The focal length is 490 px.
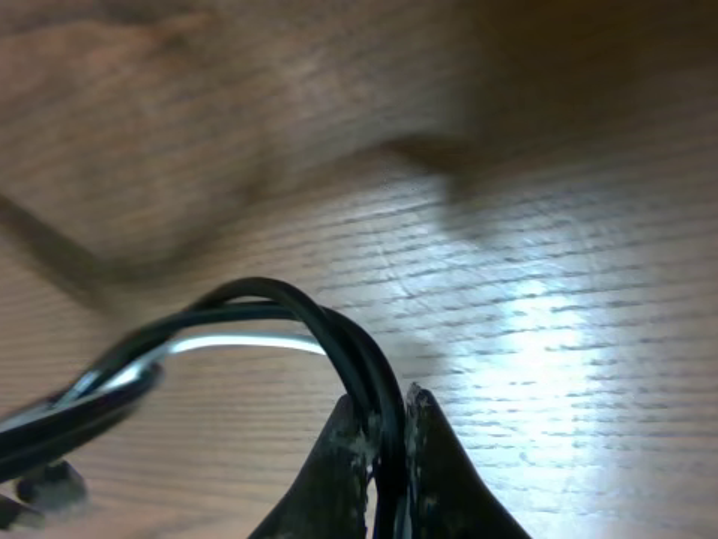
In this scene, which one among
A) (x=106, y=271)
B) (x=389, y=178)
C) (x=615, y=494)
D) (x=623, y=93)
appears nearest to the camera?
(x=623, y=93)

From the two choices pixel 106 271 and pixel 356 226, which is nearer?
pixel 356 226

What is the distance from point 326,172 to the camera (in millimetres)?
129

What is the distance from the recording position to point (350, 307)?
0.146 metres

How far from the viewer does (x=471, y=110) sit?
0.110 m

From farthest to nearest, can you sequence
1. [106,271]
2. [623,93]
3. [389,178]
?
1. [106,271]
2. [389,178]
3. [623,93]

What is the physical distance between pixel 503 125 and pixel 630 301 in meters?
0.054

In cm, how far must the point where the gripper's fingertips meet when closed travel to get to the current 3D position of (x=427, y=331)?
5.1

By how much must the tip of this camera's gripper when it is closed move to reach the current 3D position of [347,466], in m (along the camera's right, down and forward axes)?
(-0.005, -0.007, -0.026)

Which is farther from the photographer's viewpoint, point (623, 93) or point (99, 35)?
point (99, 35)

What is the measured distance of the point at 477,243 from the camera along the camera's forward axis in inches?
4.87

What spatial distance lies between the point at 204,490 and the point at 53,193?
136 mm

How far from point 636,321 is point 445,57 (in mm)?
79

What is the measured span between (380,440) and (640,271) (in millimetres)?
76

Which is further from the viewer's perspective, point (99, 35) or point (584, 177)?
point (99, 35)

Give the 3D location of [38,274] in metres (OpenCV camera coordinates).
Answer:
(-0.121, 0.002, 0.185)

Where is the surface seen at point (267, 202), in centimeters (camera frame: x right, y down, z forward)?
(-2.6, -1.9, 13.9)

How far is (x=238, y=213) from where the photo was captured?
0.143m

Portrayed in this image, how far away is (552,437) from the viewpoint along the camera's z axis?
14.3 cm

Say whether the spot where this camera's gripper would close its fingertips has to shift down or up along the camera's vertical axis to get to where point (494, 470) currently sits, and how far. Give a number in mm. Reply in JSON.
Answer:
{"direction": "down", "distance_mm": 31}

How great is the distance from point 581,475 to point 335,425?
0.335ft

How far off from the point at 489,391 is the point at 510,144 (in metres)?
0.072

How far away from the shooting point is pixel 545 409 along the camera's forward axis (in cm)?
13.9

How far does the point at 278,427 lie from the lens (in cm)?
18.0

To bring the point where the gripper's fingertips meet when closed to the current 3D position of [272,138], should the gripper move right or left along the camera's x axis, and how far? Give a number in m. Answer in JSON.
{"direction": "left", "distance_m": 0.026}

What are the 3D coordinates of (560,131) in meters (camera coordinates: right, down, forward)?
(0.045, -0.031, 0.106)

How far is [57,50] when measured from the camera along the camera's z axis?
0.139 meters
